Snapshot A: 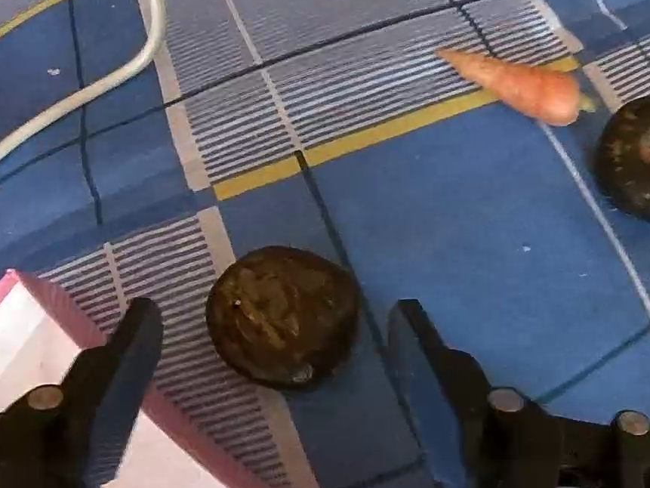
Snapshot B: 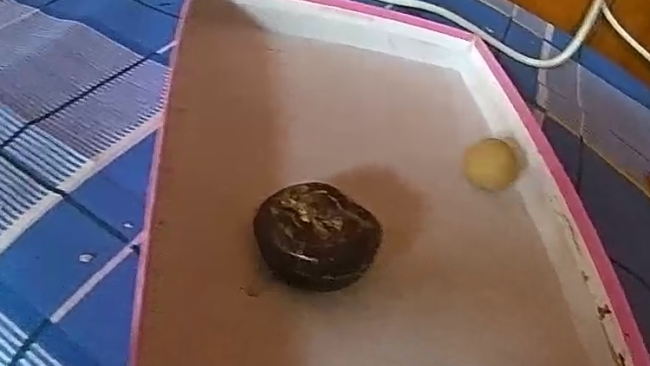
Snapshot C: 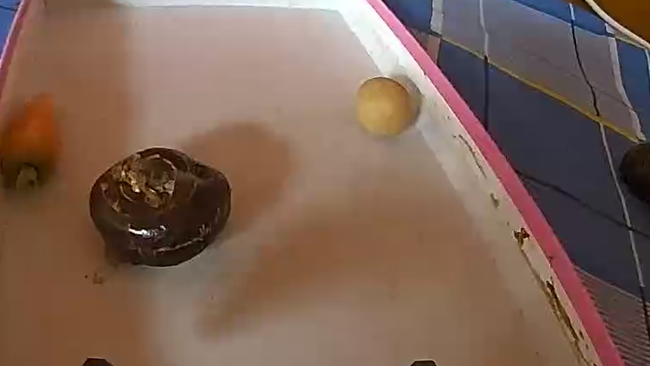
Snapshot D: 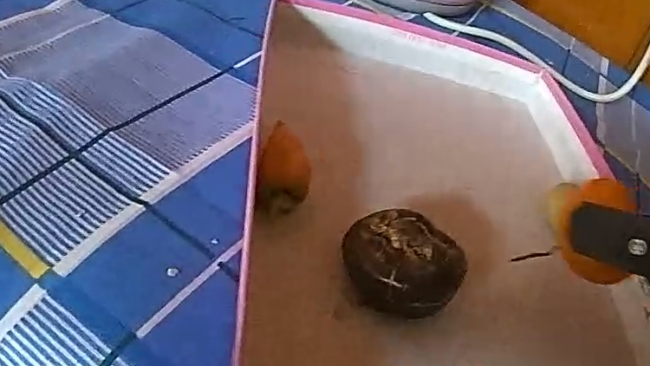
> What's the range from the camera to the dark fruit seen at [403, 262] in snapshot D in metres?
It's 0.173 meters away.
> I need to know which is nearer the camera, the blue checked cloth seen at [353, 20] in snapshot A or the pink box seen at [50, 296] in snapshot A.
The pink box, I think.
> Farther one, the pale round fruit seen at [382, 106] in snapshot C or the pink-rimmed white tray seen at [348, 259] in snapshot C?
The pale round fruit is more distant.
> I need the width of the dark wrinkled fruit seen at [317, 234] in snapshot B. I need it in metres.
Around 0.043 meters across.
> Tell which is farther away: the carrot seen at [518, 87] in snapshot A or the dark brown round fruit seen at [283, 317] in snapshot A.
The farther one is the carrot.
